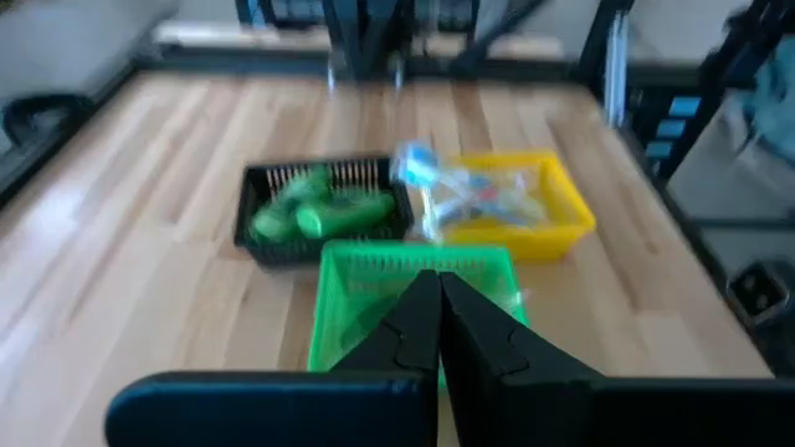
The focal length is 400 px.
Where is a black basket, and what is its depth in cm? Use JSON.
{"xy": [363, 173], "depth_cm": 42.7}
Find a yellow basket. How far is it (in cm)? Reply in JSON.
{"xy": [542, 242], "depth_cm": 37.3}
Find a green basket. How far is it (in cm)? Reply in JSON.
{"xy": [368, 268], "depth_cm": 34.6}
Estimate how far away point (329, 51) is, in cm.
67.8
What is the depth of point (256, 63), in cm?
64.8
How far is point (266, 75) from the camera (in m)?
0.651
